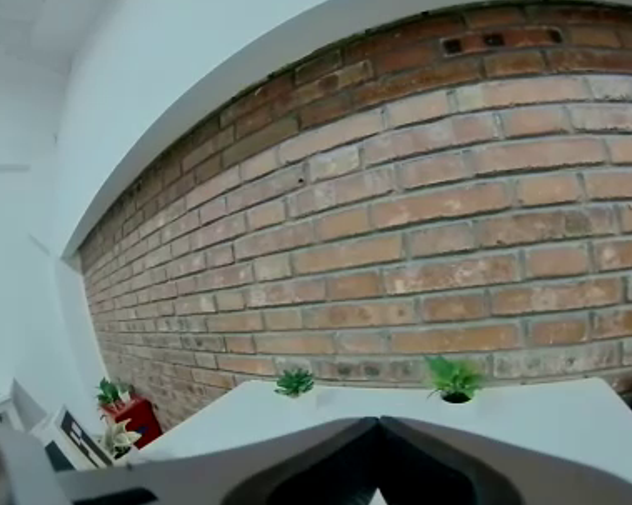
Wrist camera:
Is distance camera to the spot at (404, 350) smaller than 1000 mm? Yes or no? Yes.
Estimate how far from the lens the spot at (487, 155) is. Approx. 330 mm.
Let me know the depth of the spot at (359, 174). Approx. 446 mm.
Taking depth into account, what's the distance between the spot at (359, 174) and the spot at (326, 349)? Approx. 349 mm.
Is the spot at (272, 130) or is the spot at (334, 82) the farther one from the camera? The spot at (272, 130).
